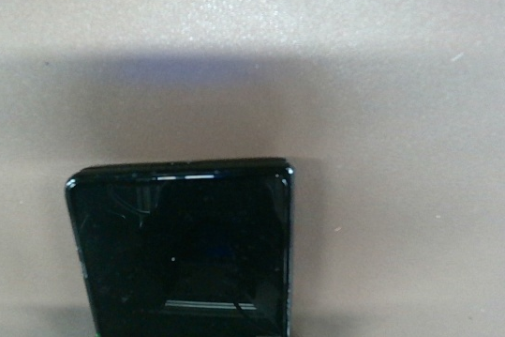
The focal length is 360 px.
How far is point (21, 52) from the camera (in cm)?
10.6
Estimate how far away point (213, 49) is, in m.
0.104
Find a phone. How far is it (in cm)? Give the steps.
Pixel: (183, 243)
Edge pixels: (91, 306), (288, 298)
Apparent span = sqrt((288 - 91)**2 + (306 - 298)**2) = 197 px
Real span ~ 6.7 cm
Distance = focal length * real span / apparent span = 360 * 6.7 / 197 = 12.2 cm
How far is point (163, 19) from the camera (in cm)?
10.2
